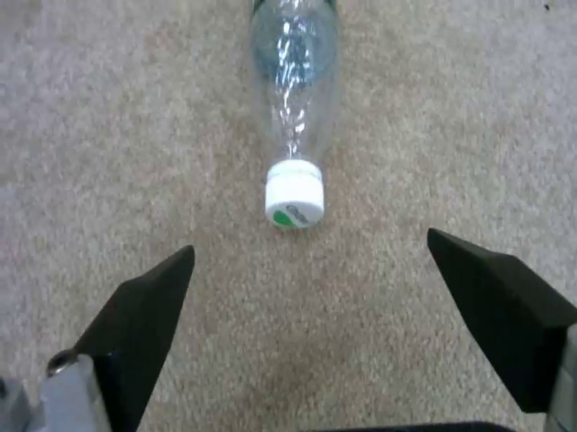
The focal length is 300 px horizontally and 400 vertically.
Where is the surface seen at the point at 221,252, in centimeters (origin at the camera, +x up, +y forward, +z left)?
(-1.7, 16.8, 3.8)

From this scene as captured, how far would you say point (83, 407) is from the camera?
0.065 m

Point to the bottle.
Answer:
[294,90]

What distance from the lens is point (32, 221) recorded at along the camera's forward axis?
0.158 meters

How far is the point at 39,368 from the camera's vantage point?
13.8cm

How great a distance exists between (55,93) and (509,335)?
24.4cm

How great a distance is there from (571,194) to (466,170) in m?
0.086

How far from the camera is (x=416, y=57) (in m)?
0.243

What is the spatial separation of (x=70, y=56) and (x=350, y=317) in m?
0.217

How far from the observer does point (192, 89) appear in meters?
0.200

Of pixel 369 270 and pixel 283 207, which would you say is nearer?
pixel 283 207

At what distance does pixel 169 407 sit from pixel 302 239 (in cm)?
9.5

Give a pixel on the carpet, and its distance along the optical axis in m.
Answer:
(119, 150), 0.178 m

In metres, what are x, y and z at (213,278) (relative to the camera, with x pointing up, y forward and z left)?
(-0.027, 0.163, 0.041)

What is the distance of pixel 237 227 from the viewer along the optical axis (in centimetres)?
17.5

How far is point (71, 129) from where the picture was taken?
0.178 meters

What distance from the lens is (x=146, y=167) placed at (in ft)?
0.582

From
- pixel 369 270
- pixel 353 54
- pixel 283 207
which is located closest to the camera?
pixel 283 207

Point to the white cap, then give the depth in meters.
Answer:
(295, 194), 0.143 meters

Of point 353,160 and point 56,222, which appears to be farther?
point 353,160
